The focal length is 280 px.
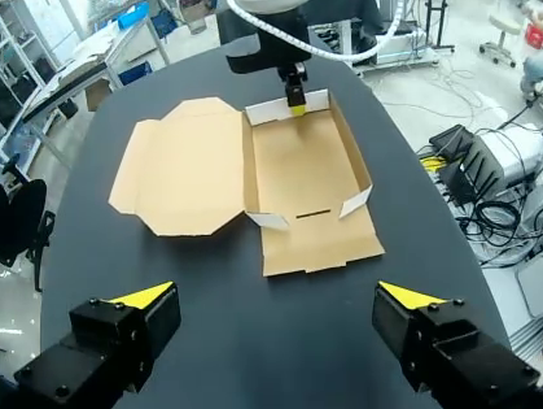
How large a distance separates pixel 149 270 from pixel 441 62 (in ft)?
7.465

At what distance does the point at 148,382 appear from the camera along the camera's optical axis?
269mm

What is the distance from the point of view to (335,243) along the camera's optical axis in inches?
12.62

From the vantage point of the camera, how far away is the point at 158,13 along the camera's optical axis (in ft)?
10.035

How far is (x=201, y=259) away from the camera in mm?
349

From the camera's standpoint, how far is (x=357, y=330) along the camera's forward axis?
0.262 metres

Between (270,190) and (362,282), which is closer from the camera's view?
(362,282)

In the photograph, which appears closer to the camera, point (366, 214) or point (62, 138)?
point (366, 214)

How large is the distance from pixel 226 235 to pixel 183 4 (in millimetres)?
4124

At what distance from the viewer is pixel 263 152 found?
424 millimetres

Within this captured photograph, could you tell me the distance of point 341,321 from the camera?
0.272m

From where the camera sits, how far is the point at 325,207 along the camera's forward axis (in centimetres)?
35.0

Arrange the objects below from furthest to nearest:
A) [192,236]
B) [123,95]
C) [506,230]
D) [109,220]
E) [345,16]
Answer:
[345,16], [506,230], [123,95], [109,220], [192,236]

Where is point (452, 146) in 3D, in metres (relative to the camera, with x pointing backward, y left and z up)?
(-1.110, -0.896, 0.280)

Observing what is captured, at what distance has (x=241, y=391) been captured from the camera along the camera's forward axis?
0.250 m

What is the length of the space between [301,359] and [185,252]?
8.10 inches

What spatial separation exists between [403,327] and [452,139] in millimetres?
1414

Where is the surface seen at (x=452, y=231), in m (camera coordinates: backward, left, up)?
(-0.290, -0.229, -0.037)

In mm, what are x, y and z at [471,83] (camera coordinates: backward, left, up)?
(-1437, -1444, 858)

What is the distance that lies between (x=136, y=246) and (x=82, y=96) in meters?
3.552

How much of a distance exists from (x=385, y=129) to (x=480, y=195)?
86.8 centimetres

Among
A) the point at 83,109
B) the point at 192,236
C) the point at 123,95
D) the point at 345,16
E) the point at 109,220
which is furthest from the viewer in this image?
the point at 83,109
